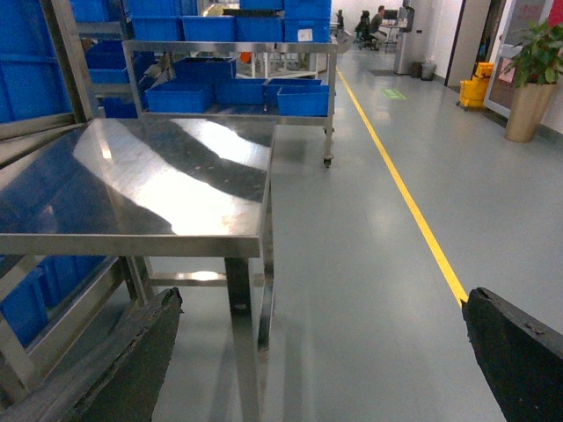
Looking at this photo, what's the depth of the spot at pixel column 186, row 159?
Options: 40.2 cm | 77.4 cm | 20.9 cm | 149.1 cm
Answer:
77.4 cm
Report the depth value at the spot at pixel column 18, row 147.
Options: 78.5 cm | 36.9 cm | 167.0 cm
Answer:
78.5 cm
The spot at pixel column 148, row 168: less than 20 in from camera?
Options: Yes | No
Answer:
No
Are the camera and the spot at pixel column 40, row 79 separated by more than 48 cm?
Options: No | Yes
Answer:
Yes
